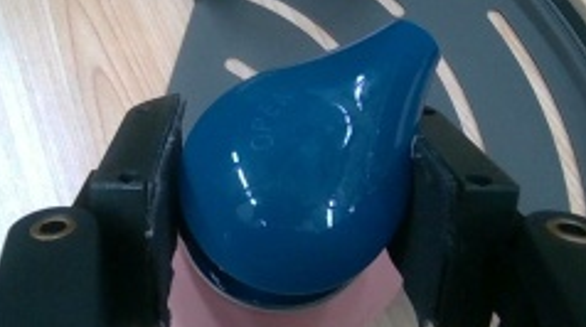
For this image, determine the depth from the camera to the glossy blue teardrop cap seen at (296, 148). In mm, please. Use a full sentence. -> In this image, the depth of the glossy blue teardrop cap seen at (296, 148) is roughly 86 millimeters.
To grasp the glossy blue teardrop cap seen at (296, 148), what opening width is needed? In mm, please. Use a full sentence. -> Side to side, the width of the glossy blue teardrop cap seen at (296, 148) is about 41 millimeters.
